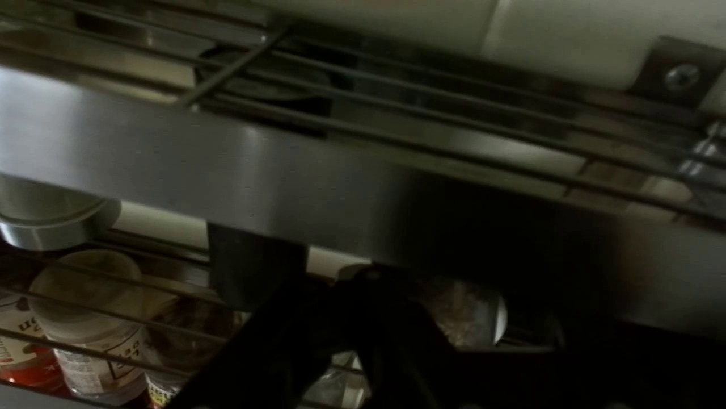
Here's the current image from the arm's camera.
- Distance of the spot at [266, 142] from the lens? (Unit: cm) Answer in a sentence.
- It's 7.6 centimetres away.
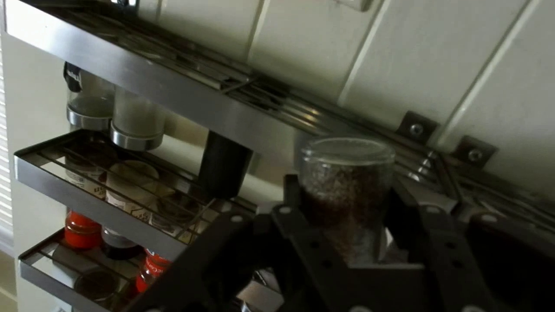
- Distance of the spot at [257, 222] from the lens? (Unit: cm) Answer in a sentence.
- It's 12.4 centimetres away.
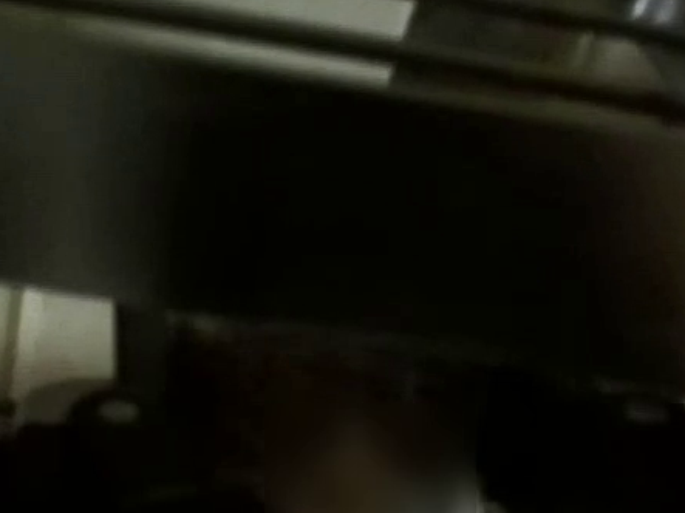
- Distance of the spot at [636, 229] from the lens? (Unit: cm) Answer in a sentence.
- It's 9.9 centimetres away.
